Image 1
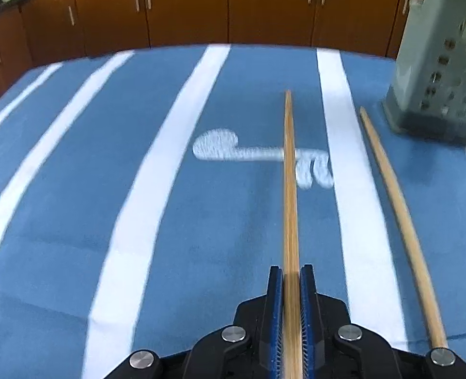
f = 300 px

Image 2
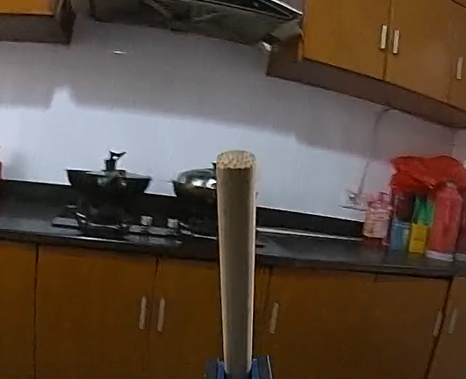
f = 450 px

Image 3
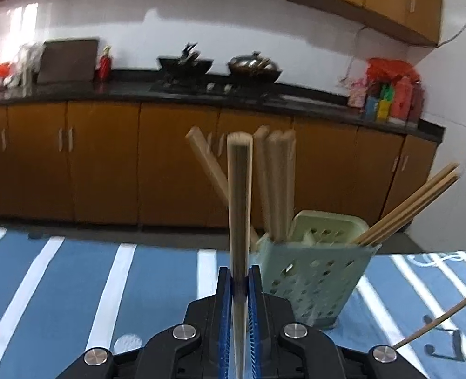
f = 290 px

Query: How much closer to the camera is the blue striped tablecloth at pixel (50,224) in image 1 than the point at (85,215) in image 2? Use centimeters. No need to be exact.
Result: 136 cm
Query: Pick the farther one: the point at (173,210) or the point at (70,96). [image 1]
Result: the point at (70,96)
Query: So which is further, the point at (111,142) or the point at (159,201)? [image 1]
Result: the point at (111,142)
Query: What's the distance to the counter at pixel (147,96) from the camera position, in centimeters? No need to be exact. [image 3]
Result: approx. 125 cm
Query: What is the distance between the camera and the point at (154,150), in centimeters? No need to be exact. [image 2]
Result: approx. 188 cm
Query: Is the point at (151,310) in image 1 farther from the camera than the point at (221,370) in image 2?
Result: yes
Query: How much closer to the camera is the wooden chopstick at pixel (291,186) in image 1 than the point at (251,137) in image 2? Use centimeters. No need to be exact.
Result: 183 cm
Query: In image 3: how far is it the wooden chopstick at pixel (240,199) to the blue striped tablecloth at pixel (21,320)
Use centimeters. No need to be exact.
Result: approx. 35 cm
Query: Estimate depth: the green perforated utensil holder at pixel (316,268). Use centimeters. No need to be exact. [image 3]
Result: approx. 29 cm
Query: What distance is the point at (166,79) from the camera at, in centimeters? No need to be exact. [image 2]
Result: approx. 188 cm
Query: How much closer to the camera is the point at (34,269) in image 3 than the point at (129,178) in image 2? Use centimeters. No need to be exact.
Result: 113 cm
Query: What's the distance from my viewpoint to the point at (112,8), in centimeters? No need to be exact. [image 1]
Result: approx. 113 cm
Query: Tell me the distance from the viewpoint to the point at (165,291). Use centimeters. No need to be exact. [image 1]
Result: approx. 14 cm
